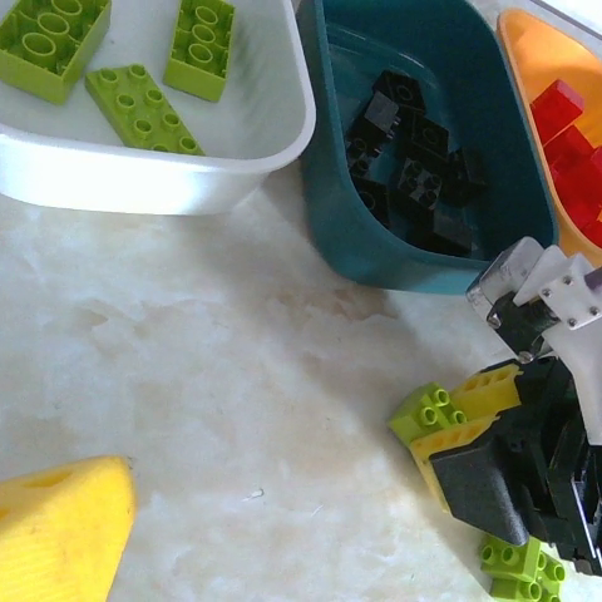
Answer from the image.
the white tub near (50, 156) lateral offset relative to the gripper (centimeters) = 12 left
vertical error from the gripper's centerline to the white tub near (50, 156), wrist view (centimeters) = 4 up
